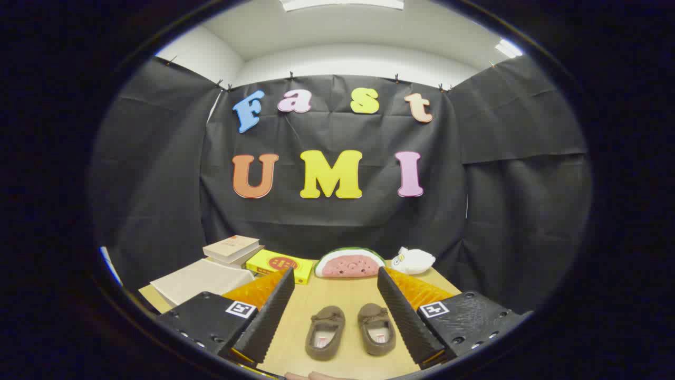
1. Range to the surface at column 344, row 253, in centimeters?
around 66.3 cm
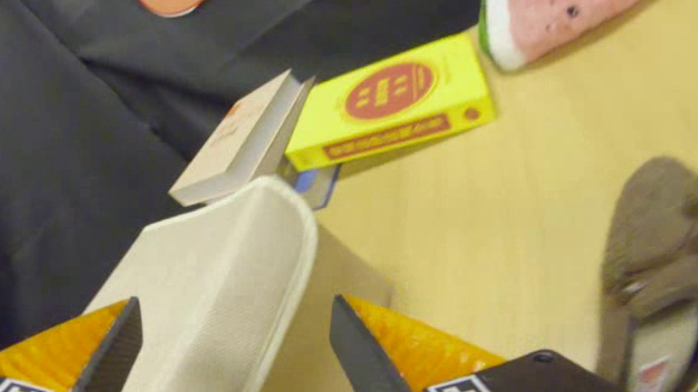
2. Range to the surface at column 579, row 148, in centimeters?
around 31.7 cm
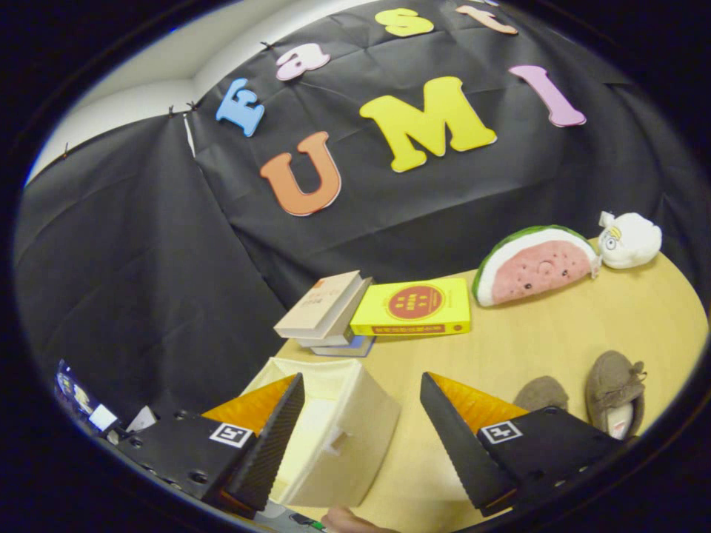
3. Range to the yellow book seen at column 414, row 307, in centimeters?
around 52.1 cm
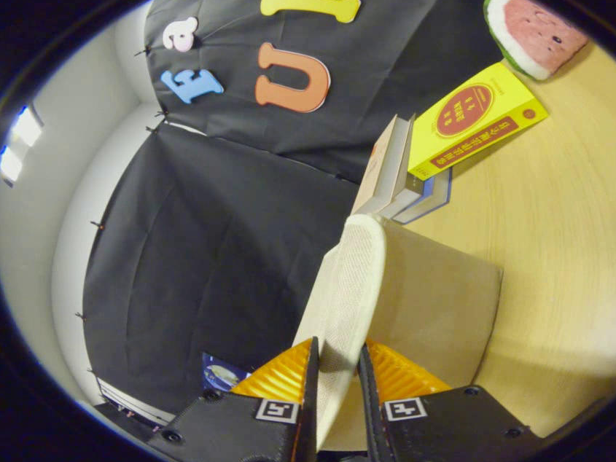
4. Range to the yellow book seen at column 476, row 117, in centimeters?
around 24.1 cm
